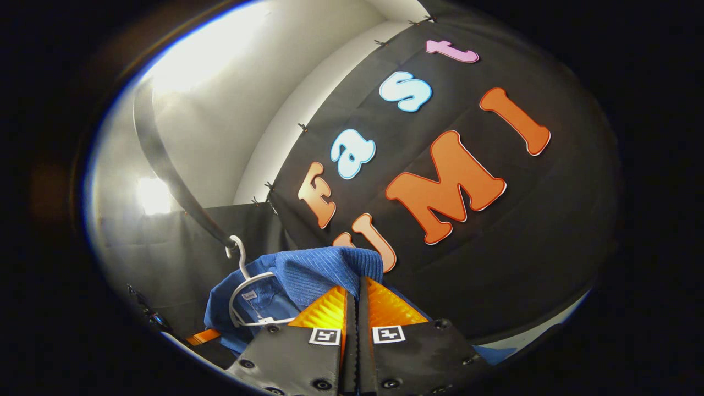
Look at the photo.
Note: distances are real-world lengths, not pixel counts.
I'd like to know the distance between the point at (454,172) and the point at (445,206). Approx. 14.2 cm
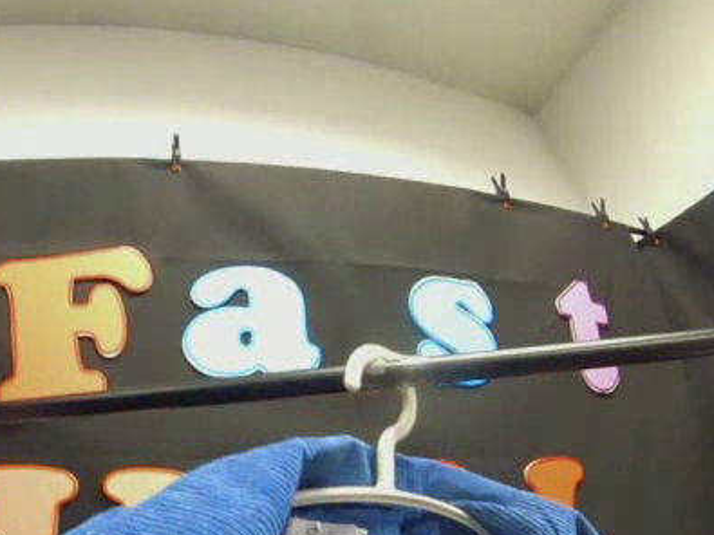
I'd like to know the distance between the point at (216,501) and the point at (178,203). Approx. 100.3 cm
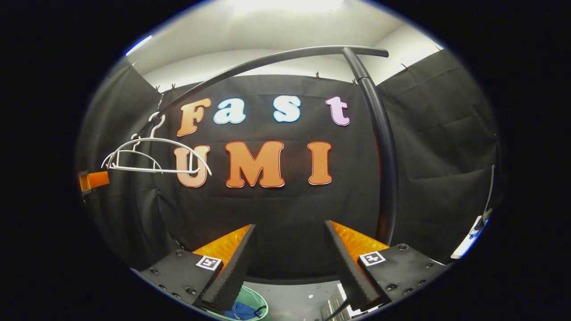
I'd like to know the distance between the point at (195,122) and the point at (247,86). Approx. 51.5 cm
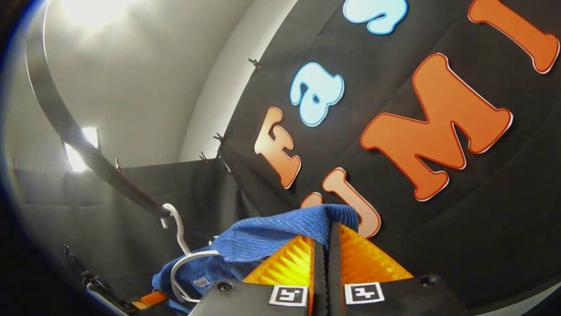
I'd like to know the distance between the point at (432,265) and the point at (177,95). Approx. 291.9 cm
